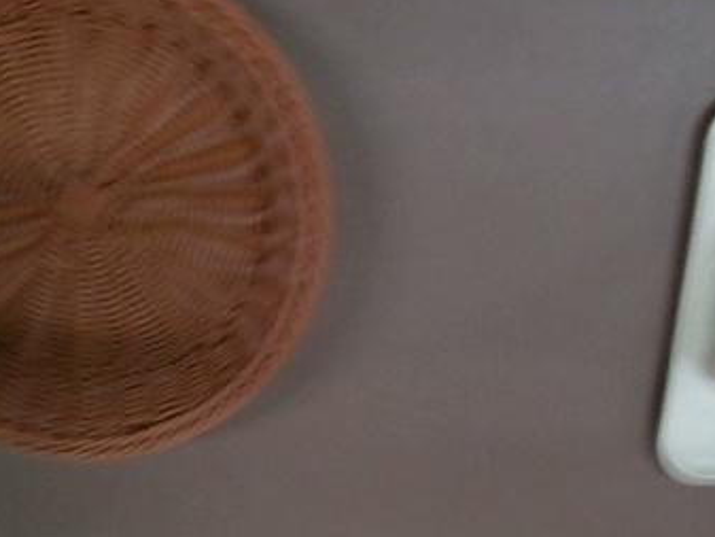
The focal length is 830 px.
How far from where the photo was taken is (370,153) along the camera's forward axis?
51.5 cm

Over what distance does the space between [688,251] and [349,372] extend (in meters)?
0.24

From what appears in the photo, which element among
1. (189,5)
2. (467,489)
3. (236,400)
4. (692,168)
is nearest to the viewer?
(189,5)

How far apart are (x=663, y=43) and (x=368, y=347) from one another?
0.26 metres

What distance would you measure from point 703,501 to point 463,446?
182mm

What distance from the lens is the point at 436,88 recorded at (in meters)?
0.51

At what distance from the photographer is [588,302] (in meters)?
0.54

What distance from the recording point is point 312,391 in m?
0.55

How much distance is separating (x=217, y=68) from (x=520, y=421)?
300 millimetres

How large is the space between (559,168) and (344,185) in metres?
0.14

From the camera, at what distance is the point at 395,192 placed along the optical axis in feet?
1.71

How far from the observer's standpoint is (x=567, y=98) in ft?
1.69

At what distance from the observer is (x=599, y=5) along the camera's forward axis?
0.50 m

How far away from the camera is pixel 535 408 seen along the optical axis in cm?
55.5

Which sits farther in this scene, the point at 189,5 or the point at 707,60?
the point at 707,60

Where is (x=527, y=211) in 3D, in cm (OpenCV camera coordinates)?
(10.8, -3.6, 52.7)

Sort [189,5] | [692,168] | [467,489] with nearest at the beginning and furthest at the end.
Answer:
[189,5], [692,168], [467,489]

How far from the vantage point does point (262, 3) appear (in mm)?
494

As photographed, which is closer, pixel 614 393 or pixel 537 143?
pixel 537 143

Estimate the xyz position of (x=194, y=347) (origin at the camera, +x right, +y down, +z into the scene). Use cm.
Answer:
(-10.4, 5.0, 52.3)

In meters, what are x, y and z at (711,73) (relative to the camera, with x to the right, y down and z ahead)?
(0.219, -0.120, 0.514)

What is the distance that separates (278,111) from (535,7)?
0.17 m

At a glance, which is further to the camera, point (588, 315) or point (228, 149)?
point (588, 315)
